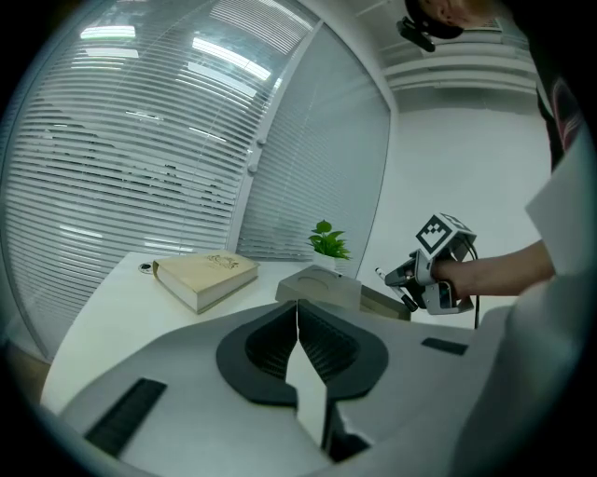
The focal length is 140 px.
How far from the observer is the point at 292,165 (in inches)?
21.94

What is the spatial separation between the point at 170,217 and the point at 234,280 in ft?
0.966

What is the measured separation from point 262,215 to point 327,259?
0.986 feet

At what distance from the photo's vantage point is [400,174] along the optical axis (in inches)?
40.76

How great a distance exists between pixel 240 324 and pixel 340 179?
83.5 centimetres

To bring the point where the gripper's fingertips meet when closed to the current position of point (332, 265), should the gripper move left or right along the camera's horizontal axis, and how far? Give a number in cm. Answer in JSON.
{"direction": "right", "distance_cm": 12.2}

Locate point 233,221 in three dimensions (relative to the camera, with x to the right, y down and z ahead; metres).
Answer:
(-0.217, -0.052, 0.446)

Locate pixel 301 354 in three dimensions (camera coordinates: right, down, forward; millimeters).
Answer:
(5, 179, 177)

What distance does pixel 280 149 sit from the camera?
0.505 meters

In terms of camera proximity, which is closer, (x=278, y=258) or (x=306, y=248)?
(x=278, y=258)

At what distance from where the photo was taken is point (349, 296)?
0.314m

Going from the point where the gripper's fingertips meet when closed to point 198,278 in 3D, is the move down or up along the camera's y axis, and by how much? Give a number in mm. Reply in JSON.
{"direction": "down", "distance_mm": 23}

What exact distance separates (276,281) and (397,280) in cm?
32.1

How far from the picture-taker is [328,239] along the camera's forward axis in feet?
1.832

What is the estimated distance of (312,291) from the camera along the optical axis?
30.7 centimetres

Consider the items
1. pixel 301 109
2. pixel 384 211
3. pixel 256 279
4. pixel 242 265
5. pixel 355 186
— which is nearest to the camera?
pixel 242 265

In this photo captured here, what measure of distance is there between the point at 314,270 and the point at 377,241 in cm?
90.8

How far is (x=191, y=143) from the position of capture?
0.317 meters

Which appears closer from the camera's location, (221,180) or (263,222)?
(221,180)

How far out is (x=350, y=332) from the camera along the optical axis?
6.1 centimetres

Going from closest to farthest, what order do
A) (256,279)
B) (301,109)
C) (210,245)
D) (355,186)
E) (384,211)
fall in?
(256,279) < (210,245) < (301,109) < (355,186) < (384,211)

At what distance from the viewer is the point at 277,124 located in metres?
0.466

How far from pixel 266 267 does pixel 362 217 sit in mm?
834

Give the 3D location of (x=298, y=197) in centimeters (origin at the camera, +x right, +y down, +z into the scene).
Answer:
(0.3, -17.5, 62.0)

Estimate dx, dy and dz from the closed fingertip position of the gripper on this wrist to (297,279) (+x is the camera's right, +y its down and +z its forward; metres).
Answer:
(-0.011, 0.056, 0.243)

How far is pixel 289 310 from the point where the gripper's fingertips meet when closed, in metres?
0.020
